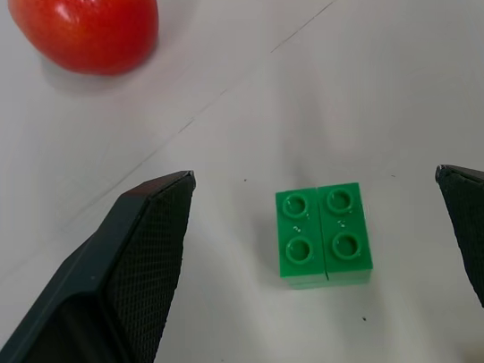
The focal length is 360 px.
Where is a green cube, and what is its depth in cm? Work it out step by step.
Location: (301, 260)
Endpoints: (278, 241), (321, 236)
Span in the image = √((321 - 278)² + (241 - 236)²) = 43 px
Physical span ≈ 1.6 cm
Depth = focal length · physical span / span in the image = 360 · 1.6 / 43 = 13.4 cm
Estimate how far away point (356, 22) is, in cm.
21.7
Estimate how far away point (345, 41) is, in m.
0.212
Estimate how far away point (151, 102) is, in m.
0.218
